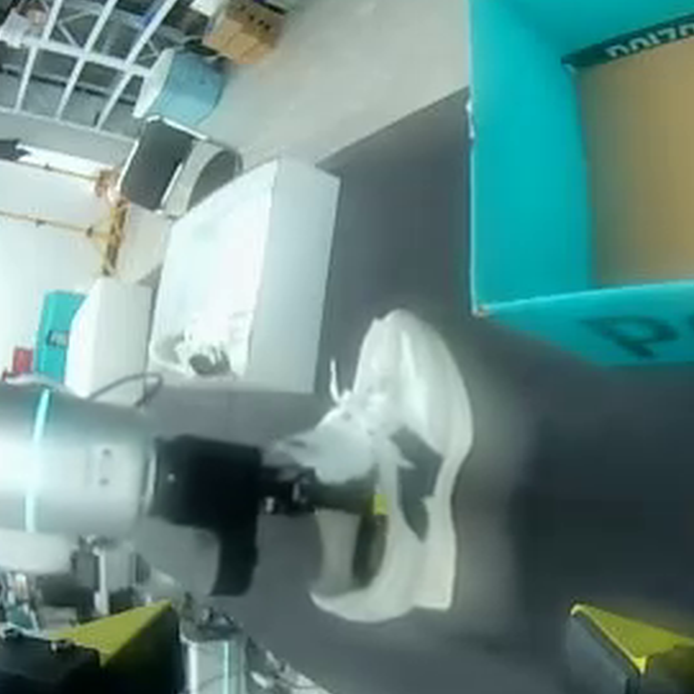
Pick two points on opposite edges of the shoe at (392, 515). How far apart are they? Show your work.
Physical size ≈ 23.8 cm
Endpoints: (360, 352), (411, 608)
Size in the image = √((411 − 360)² + (608 − 352)²) = 261 px
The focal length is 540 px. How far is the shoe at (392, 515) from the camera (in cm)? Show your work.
Depth = focal length × physical size ÷ size in the image = 540 × 23.8 ÷ 261 = 49.2 cm
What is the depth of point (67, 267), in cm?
392.9
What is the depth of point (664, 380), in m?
0.353
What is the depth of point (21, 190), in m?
3.564
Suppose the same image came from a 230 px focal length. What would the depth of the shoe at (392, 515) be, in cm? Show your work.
Depth = focal length × physical size ÷ size in the image = 230 × 23.8 ÷ 261 = 21.0 cm
